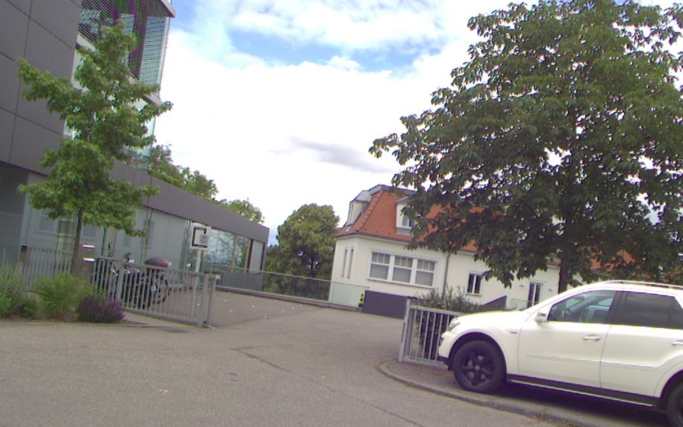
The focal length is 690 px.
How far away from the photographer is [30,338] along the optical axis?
31.1 ft

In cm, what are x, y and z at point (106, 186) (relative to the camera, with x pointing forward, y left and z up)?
(1318, 435, 46)

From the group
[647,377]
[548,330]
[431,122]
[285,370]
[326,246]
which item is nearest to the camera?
[647,377]

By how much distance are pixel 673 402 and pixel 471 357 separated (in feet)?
9.18

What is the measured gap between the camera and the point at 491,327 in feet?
31.0

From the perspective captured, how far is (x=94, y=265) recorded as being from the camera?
15.3 meters

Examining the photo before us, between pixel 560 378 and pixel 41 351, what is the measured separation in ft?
21.6

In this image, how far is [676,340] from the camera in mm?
8101

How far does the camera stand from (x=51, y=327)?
11.2 metres

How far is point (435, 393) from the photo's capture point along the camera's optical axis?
30.5 feet

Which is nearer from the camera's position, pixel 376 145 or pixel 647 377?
pixel 647 377

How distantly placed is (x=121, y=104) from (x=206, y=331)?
15.0 ft

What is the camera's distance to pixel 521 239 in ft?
40.0

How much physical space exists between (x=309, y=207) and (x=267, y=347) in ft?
199

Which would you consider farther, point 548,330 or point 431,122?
point 431,122

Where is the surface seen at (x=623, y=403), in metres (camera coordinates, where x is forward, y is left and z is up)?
(8.26, -3.54, -2.29)

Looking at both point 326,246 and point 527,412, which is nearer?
point 527,412

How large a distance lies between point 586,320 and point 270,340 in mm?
7242

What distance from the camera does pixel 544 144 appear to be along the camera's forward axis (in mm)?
13971

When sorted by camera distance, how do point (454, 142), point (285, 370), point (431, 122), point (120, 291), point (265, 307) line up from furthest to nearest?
point (265, 307)
point (120, 291)
point (454, 142)
point (431, 122)
point (285, 370)

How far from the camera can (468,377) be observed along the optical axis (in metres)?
9.64

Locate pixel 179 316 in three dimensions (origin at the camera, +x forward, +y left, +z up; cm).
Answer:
(1663, 386, -239)

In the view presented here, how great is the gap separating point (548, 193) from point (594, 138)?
6.75 feet
